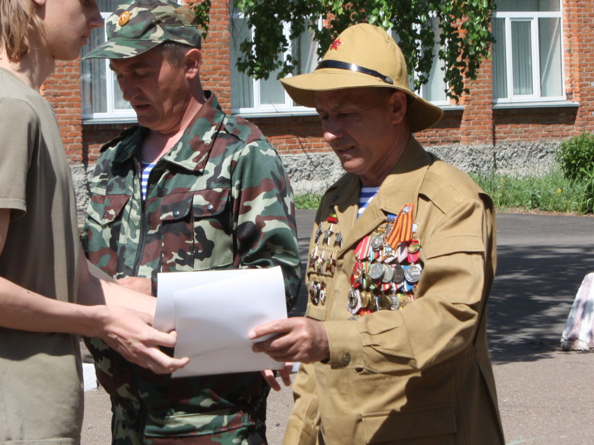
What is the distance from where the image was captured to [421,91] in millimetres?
19173

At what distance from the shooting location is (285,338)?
8.25ft

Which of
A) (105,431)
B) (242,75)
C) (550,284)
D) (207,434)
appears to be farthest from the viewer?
(242,75)

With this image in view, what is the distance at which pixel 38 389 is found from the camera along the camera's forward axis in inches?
95.2

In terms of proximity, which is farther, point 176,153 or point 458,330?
point 176,153

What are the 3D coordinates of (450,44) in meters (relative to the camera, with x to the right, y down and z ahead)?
(1.35, -1.56, 10.22)

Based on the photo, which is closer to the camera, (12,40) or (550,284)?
(12,40)

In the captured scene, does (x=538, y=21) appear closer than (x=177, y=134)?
No

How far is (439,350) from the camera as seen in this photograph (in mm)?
2549

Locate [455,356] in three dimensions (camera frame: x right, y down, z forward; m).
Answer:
(0.36, 0.31, 2.73)

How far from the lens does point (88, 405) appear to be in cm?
720

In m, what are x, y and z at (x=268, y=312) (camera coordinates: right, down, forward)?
(-0.06, 0.19, 2.51)

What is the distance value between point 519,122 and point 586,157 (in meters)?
1.39

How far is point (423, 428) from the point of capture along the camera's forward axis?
2705 mm

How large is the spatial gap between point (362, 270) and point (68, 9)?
925 millimetres

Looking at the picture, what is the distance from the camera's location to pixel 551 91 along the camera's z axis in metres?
23.0

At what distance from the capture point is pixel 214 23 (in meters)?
19.0

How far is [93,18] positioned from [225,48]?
653 inches

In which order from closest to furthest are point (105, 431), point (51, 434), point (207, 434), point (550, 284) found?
point (51, 434) → point (207, 434) → point (105, 431) → point (550, 284)

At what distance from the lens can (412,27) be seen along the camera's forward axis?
1017 cm

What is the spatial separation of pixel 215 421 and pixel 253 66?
26.1ft

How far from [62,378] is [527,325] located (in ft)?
25.9

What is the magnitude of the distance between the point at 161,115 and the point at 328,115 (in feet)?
2.53
